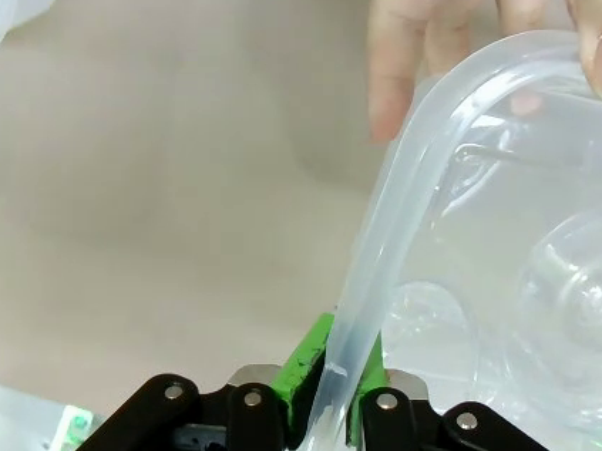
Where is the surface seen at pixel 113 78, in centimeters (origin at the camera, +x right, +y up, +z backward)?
(-10.7, 8.3, -27.3)

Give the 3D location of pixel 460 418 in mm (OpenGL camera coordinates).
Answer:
(35, -43, -104)

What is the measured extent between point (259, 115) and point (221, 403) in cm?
21.4

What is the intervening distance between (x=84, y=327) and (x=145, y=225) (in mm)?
88

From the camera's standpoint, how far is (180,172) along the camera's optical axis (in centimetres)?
29.9

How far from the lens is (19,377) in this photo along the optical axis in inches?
13.02

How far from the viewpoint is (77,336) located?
32.5cm

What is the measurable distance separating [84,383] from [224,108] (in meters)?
0.218

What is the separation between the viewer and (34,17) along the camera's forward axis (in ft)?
0.829

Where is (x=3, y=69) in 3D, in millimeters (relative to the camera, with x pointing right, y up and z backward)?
(-174, 91, -258)

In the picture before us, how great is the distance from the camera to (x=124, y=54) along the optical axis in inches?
10.64

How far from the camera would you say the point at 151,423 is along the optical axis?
0.099 m

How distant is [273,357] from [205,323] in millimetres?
55

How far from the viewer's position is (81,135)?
28.1 centimetres

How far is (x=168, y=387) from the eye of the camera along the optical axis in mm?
110

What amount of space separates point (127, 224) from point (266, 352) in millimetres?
130

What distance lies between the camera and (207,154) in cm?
29.9

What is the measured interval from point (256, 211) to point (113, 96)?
0.111 metres
